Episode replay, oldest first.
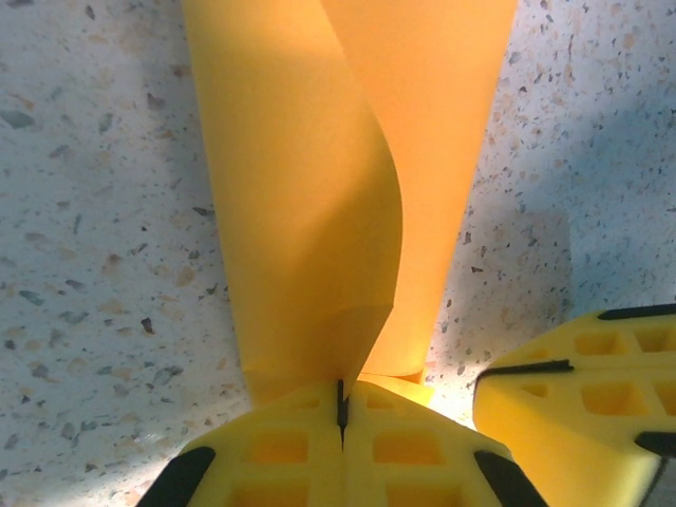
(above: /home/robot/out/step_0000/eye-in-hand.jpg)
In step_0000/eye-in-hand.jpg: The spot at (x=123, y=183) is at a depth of 7.5 cm.
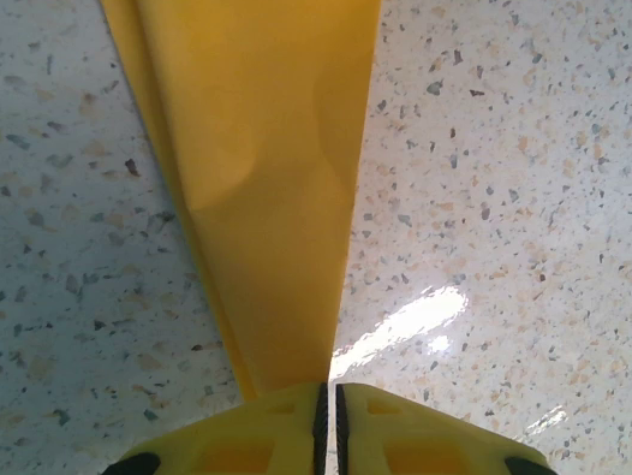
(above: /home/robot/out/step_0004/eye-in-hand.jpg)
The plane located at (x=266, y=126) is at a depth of 10.1 cm.
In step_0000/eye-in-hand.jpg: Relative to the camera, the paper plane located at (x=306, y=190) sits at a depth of 7.5 cm.
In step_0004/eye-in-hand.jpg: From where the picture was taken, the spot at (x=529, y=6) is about 11.8 cm away.
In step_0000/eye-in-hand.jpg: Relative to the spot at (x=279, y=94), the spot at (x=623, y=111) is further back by 5.3 cm.
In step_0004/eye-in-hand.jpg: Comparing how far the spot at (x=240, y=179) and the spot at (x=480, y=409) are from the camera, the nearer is the spot at (x=240, y=179).
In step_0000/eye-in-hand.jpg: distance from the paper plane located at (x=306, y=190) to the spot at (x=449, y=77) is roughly 4.2 cm
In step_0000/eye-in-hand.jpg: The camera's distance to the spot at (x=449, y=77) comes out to 8.9 cm.
